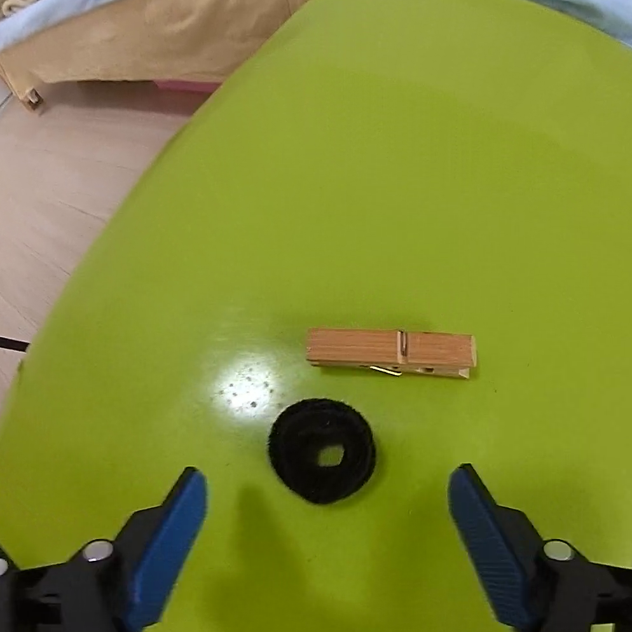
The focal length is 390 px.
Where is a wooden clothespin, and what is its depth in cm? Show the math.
Pixel: (391, 353)
Endpoints: (306, 344), (476, 357)
Size in the image = sqrt((476 - 306)^2 + (357 - 344)^2) = 170 px
Real size ≈ 6.0 cm
Distance = focal length * real size / size in the image = 390 * 6.0 / 170 = 13.8 cm
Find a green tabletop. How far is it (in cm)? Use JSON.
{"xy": [452, 184], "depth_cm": 16.2}
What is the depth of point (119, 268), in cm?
17.3
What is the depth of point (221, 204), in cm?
17.3
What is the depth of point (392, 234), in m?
0.158
